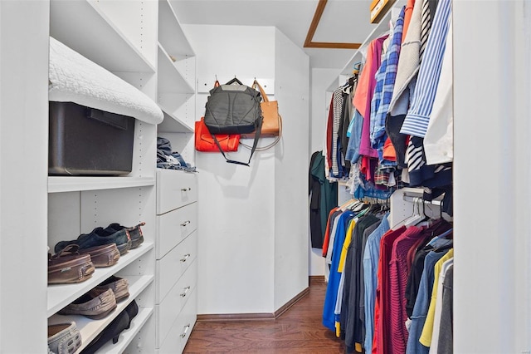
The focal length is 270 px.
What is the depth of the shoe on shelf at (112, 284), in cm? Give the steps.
Edge pixels: (105, 279), (128, 297)
Actual span parallel to the image plane ≈ 10.2 cm
Span in pixels = √((128 - 105)² + (297 - 279)²) = 29 px
Distance from the camera = focal length · actual span / span in pixels = 270 · 10.2 / 29 = 95.0 cm
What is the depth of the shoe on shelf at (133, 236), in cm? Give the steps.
Edge pixels: (107, 226), (144, 226)
Actual span parallel to the image plane ≈ 14.6 cm
Span in pixels = 144 - 107 = 37 px
Distance from the camera = focal length · actual span / span in pixels = 270 · 14.6 / 37 = 106.5 cm
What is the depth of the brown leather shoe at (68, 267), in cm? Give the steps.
Edge pixels: (47, 266), (94, 266)
Actual span parallel to the image plane ≈ 13.0 cm
Span in pixels = 94 - 47 = 47 px
Distance from the camera = focal length · actual span / span in pixels = 270 · 13.0 / 47 = 74.7 cm
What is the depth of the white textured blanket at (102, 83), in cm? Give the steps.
Edge pixels: (49, 52), (163, 120)
Actual span parallel to the image plane ≈ 32.7 cm
Span in pixels = √((163 - 49)² + (120 - 52)²) = 133 px
Distance from the camera = focal length · actual span / span in pixels = 270 · 32.7 / 133 = 66.4 cm
